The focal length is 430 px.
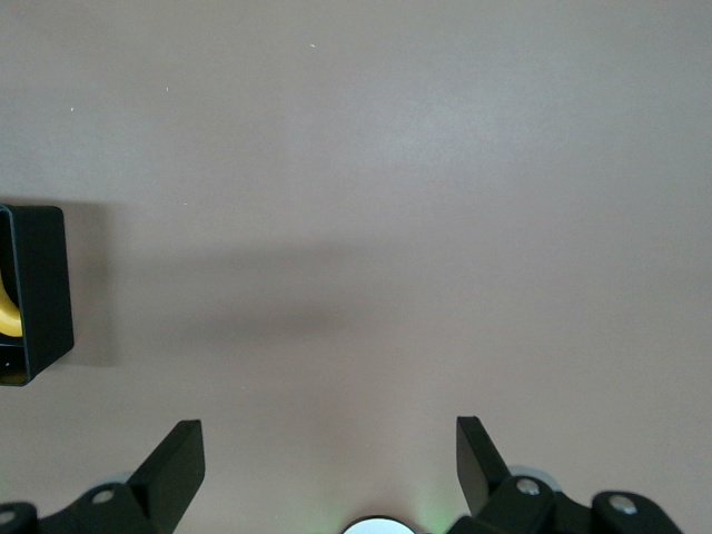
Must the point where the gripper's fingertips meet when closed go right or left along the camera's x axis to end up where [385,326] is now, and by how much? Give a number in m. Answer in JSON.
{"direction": "right", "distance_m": 0.050}

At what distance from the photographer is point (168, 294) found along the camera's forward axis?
64.2cm

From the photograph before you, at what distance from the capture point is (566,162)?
0.578 m

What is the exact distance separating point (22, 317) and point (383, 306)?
0.475 meters

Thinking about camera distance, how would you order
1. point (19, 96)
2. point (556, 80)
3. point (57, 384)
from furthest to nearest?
point (57, 384) > point (19, 96) > point (556, 80)

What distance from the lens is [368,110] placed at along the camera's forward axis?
57.7 cm

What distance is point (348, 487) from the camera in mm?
691

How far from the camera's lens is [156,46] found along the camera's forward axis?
57.3cm

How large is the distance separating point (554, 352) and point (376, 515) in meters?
0.388

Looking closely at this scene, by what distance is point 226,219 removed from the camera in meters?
0.616

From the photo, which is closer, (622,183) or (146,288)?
(622,183)

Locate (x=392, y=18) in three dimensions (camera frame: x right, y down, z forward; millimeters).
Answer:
(43, -324, 553)

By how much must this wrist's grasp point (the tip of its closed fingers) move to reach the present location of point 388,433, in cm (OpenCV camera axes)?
(5.7, 19.7, 50.5)

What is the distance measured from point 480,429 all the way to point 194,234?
0.568 m

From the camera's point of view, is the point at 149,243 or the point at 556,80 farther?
the point at 149,243

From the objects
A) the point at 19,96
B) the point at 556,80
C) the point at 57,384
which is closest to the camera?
the point at 556,80

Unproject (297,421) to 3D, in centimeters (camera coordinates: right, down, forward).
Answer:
(-9.6, 23.8, 67.2)

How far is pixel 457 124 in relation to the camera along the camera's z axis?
575 mm

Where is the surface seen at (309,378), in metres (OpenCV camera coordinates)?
(-0.075, 0.168, 0.657)

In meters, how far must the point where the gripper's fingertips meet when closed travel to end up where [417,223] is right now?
0.466

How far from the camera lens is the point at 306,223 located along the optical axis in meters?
0.611

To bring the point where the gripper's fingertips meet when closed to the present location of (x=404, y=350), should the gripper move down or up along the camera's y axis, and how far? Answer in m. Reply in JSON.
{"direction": "down", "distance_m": 0.063}

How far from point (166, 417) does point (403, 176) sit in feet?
1.725

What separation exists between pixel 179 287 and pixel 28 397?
32.3 centimetres

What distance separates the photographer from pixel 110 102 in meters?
0.591

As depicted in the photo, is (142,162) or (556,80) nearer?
(556,80)

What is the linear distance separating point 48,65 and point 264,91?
30.1 centimetres
